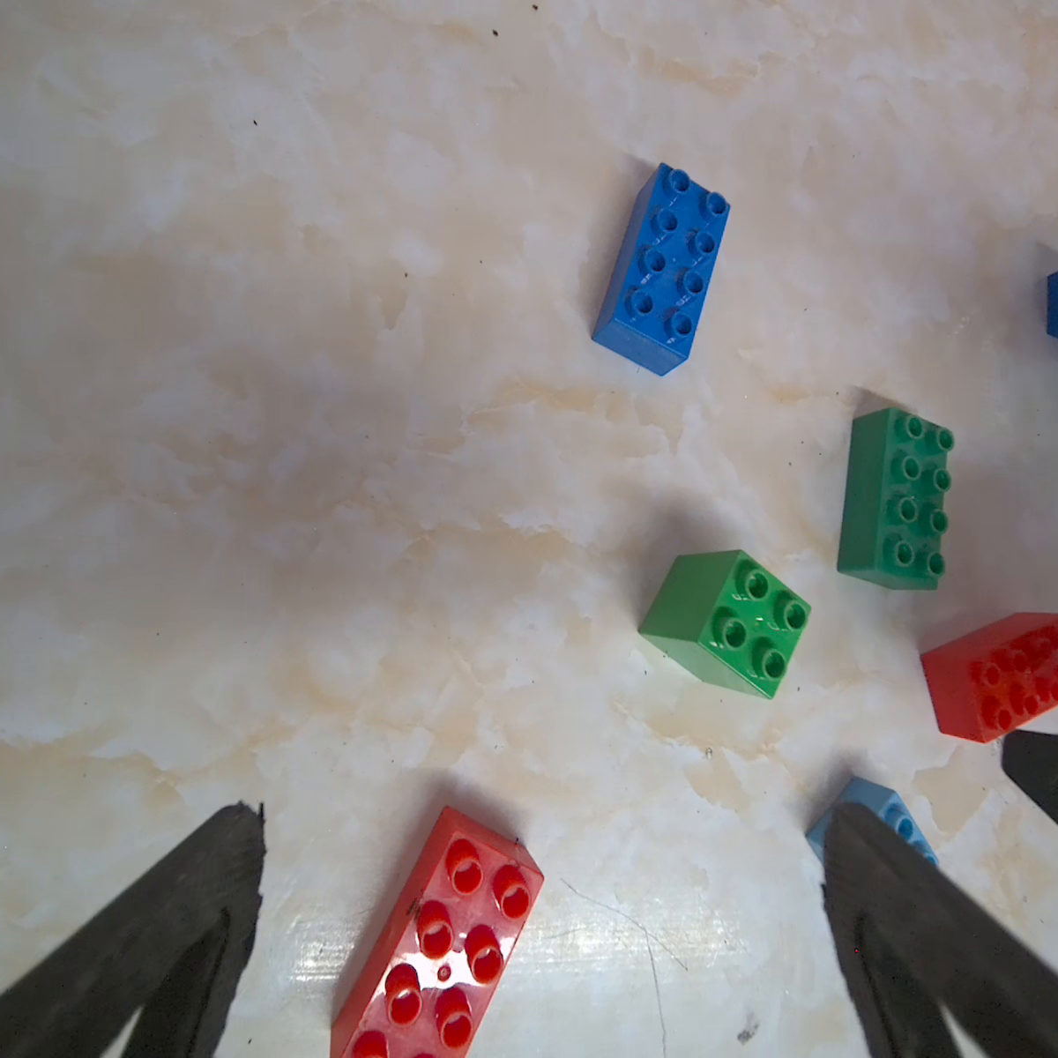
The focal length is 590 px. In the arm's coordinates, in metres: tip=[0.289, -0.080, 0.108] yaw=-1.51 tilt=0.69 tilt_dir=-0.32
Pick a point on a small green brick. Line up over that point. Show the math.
Small green brick: pixel (726, 619)
Where the gripper would land: (443, 736)
Error right in the image ≈ 0.077 m
Error up in the image ≈ 0.033 m
Image right, in the arm's axes = (cos(yaw), sin(yaw)) = (cos(-1.51), sin(-1.51)) = (0.061, -0.998)
Image up, in the arm's axes = (-sin(yaw), cos(yaw)) = (0.998, 0.061)
Move = error right × image right + error up × image up = 0.077 × (0.061, -0.998) + 0.033 × (0.998, 0.061) = (0.038, -0.075) m
Target = tip + move = (0.289, -0.080) + (0.038, -0.075) = (0.327, -0.155) m
Distance to move = √(0.038² + (-0.075)²) = 0.084 m
Already lined up (within 0.02 m)? 0.084 ≥ 0.02, so no
